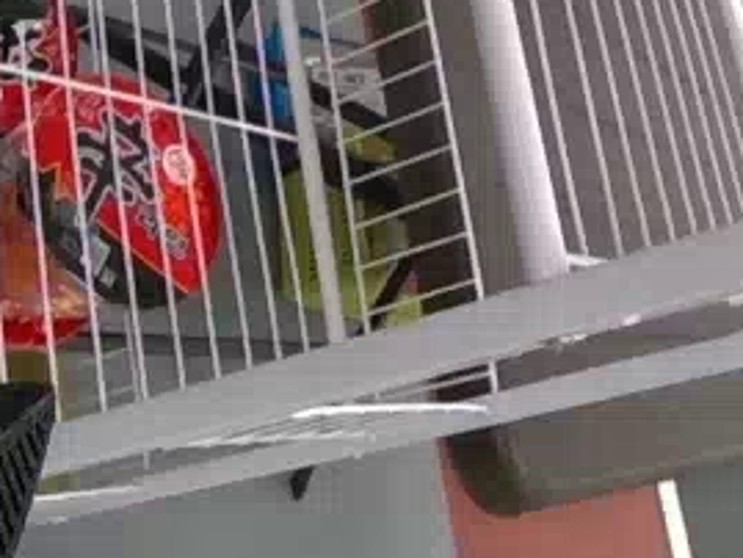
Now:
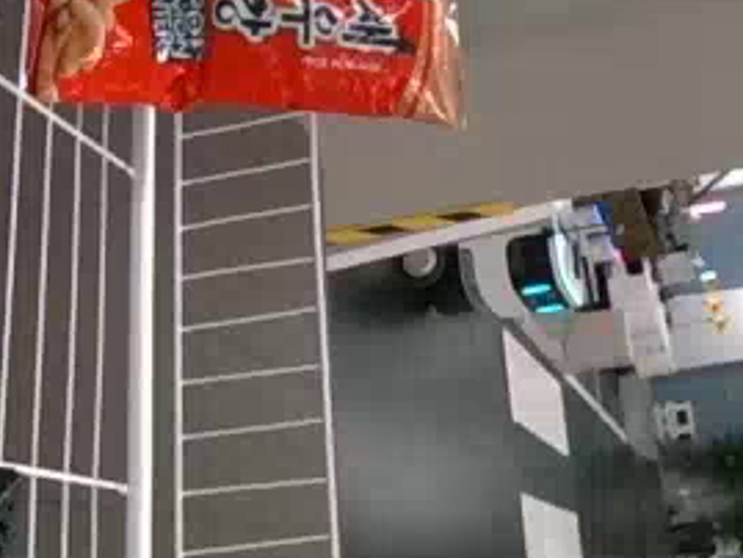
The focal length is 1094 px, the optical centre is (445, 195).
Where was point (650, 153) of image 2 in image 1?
out of view
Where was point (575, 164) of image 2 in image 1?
out of view
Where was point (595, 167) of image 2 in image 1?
out of view
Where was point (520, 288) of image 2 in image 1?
out of view
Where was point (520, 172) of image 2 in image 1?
out of view
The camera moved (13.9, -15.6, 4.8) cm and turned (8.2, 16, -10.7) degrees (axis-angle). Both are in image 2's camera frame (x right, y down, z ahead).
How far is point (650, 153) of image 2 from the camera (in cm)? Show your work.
In image 1: out of view, so can't triangulate
Depth by eye ≈ 217.1 cm
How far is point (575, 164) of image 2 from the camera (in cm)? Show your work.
In image 1: out of view, so can't triangulate
Depth by eye ≈ 220.2 cm
